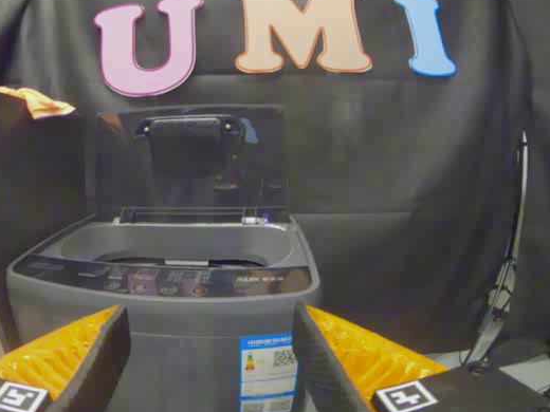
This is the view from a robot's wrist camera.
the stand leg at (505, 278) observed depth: 974 millimetres.
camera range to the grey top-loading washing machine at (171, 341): 313 millimetres.
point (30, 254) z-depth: 375 millimetres.
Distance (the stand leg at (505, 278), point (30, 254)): 1286 millimetres.
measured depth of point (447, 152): 774 millimetres.
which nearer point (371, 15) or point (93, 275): Point (93, 275).
